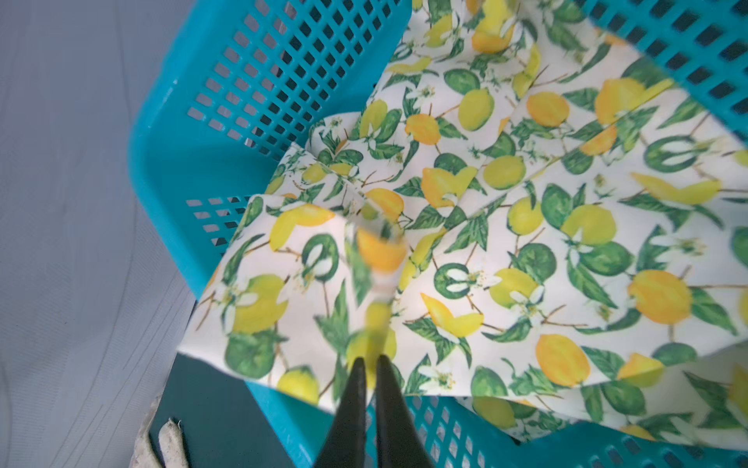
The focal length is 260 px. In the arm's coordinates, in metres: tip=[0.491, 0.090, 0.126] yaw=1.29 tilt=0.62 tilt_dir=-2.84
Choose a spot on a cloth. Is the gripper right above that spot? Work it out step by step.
Cloth: at (526, 243)
Where the gripper would land: (404, 328)
Error right in the image ~ 0.064 m
Error up in the image ~ 0.044 m
Image right, in the arm's axes = (cos(yaw), sin(yaw)) = (cos(1.29), sin(1.29)) = (0.277, 0.961)
Image up, in the arm's axes = (-sin(yaw), cos(yaw)) = (-0.961, 0.277)
Move = error right * image right + error up * image up = 0.064 * (0.277, 0.961) + 0.044 * (-0.961, 0.277) = (-0.025, 0.074) m
Target = tip + move = (0.491, 0.090) + (-0.025, 0.074) = (0.466, 0.164) m
Length of the move = sqrt((-0.025)**2 + 0.074**2) = 0.078 m
Lined up (within 0.02 m)? 0.078 >= 0.02, so no
